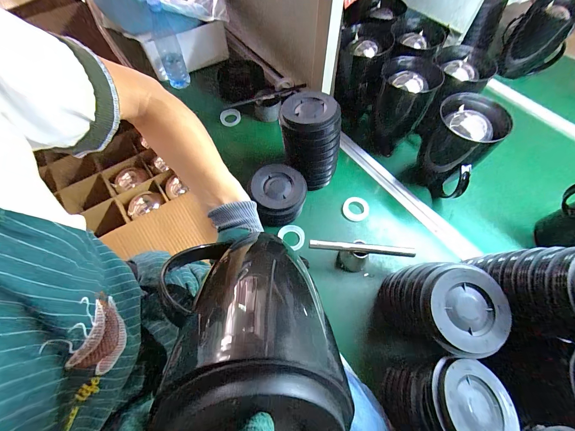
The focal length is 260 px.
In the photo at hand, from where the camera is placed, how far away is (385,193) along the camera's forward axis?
63.6 centimetres

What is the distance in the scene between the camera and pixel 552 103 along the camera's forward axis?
874 mm

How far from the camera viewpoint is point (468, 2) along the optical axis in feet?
2.597

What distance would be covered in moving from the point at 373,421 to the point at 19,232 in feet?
1.535

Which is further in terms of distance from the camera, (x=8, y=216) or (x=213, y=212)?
(x=213, y=212)

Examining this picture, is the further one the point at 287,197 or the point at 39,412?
the point at 287,197

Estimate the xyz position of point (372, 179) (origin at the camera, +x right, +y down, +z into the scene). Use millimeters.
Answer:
(210, -89, 648)

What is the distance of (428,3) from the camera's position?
0.866 metres

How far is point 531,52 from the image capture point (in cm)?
76.7

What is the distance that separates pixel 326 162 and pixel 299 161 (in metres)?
0.061

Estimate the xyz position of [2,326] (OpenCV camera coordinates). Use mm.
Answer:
(-200, 78, 183)

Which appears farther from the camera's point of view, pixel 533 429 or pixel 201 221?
pixel 201 221

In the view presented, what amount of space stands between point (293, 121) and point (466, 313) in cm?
41.7

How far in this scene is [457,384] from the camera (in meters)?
0.346

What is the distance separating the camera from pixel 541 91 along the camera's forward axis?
2.846 feet

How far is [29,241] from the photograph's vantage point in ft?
0.604

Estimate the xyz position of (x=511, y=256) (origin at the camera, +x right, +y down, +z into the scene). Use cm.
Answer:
(35.5, 6.5, 41.5)

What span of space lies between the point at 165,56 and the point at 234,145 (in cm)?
31.3

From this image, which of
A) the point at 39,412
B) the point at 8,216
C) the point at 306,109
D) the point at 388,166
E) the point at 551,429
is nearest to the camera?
the point at 8,216

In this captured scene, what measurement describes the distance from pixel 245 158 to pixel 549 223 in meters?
0.812

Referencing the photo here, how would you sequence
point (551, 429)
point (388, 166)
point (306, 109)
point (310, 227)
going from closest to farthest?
point (551, 429) → point (306, 109) → point (310, 227) → point (388, 166)

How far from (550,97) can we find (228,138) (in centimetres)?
108.2

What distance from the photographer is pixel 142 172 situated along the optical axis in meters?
0.761
